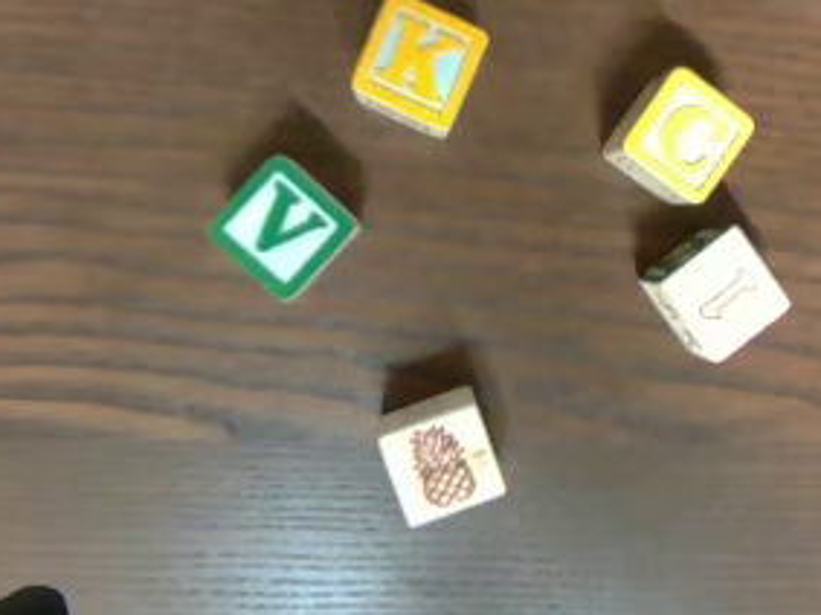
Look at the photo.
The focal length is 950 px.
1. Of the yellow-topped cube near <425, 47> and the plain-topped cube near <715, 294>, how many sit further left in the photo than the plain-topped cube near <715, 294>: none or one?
One.
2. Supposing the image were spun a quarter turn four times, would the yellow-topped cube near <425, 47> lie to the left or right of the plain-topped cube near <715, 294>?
Left.
